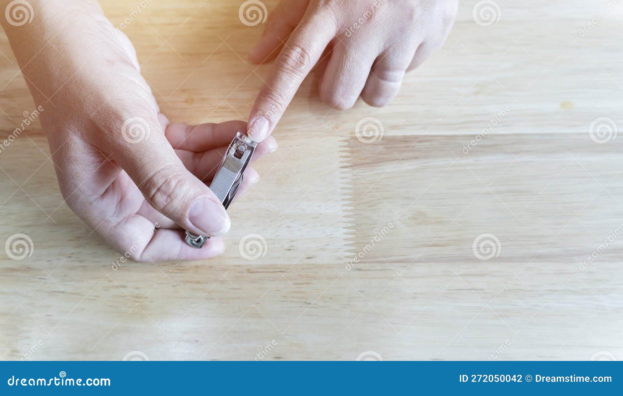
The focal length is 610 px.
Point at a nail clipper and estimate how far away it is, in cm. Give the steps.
Location: (227, 177)
Opposite edges: (194, 246), (247, 137)
Size in the image = √((247 - 194)² + (246 - 137)²) = 121 px
Physical size ≈ 5.8 cm
Distance from the camera = focal length × physical size / size in the image = 610 × 5.8 / 121 = 29.2 cm
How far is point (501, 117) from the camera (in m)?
0.340
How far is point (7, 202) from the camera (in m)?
0.330
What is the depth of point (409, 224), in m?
0.329
